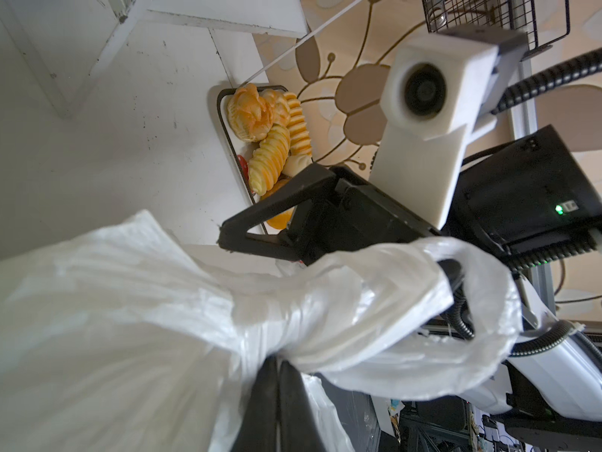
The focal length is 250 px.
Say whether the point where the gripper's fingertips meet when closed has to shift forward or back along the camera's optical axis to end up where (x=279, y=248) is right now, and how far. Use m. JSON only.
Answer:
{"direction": "forward", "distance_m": 0.071}

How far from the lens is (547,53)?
42.4cm

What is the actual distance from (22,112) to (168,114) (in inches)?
6.01

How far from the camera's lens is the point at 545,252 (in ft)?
0.574

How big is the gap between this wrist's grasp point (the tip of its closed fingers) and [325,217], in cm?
10.1

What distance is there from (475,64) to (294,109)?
49.3 centimetres

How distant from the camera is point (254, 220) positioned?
5.43 inches

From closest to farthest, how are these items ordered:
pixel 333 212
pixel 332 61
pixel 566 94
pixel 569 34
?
1. pixel 333 212
2. pixel 569 34
3. pixel 566 94
4. pixel 332 61

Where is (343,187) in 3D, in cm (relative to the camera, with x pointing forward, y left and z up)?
(16.8, -2.7, 2.3)

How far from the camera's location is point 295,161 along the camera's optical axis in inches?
19.76

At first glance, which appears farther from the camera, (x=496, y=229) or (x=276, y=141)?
(x=276, y=141)

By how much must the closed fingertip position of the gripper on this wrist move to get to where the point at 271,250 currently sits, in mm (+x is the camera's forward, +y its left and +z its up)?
(67, 10, 36)

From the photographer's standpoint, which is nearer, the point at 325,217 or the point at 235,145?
the point at 325,217

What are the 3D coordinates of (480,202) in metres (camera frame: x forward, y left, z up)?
(0.184, -0.122, 0.015)

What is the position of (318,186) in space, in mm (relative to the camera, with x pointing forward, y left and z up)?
(161, -11, 23)

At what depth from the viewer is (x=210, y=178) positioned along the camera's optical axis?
0.382 meters

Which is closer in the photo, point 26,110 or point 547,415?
point 26,110

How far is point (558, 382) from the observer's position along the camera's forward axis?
0.886 ft

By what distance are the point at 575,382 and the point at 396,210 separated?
283 mm

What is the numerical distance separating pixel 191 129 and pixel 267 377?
14.64 inches

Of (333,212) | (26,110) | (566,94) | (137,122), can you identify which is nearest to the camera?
(333,212)

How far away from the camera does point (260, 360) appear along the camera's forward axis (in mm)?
84

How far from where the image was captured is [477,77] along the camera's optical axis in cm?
9.9

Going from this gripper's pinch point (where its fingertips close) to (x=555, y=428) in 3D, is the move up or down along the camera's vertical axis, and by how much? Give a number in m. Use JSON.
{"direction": "down", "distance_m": 0.157}

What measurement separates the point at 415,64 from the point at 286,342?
113mm

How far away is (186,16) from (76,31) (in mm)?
183

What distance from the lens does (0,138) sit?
19.7 centimetres
